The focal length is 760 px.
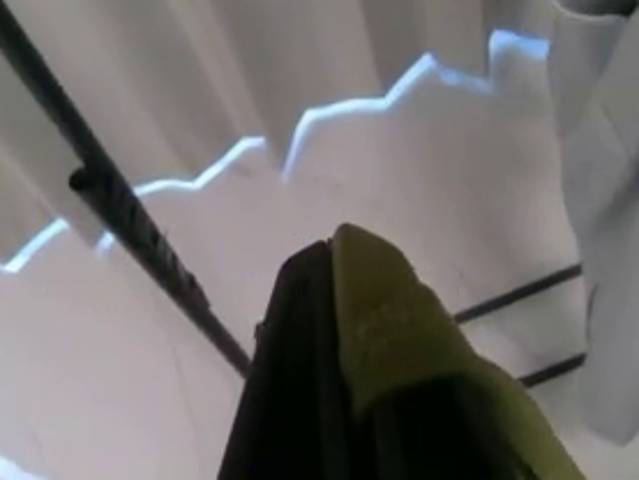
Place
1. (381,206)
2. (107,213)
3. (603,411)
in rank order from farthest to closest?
(381,206), (603,411), (107,213)

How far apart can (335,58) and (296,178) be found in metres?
0.241

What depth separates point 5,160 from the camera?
1.295 meters

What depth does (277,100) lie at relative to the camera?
1.454m

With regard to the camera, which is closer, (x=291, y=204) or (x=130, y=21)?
(x=130, y=21)

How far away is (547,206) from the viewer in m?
1.355

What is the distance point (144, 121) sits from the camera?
4.577 ft

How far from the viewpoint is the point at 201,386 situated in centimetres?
130.9

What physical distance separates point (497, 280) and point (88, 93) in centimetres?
78.1

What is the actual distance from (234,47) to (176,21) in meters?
0.106

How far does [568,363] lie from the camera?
3.928ft

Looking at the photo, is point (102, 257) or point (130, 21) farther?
point (102, 257)

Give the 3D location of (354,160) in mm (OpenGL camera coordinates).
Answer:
(66, 154, -1494)

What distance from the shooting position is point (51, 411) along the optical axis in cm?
133.8

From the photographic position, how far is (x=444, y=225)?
54.46 inches

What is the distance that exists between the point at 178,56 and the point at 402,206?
48.9 centimetres

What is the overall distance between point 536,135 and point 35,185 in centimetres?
93.5

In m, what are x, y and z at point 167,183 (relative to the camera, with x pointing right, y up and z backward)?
(-0.315, 0.115, -1.541)

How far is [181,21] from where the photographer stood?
1.267m

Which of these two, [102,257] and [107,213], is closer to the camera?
[107,213]

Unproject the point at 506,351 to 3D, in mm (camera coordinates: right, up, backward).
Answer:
(302, -183, -1229)

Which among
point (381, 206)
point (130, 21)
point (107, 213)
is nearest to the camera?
point (107, 213)

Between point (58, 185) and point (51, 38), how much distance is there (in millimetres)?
300
